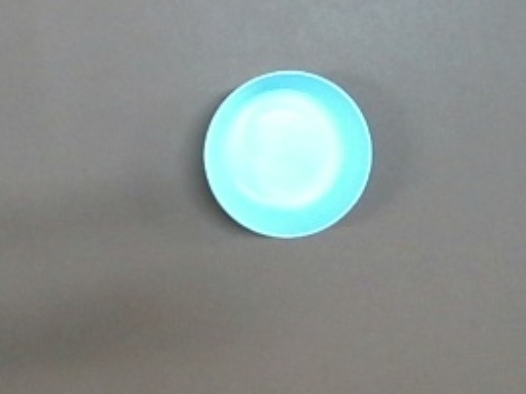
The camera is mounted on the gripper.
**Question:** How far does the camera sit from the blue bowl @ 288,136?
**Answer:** 22.4 inches

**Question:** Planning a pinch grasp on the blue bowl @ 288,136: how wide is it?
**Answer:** 4.8 inches

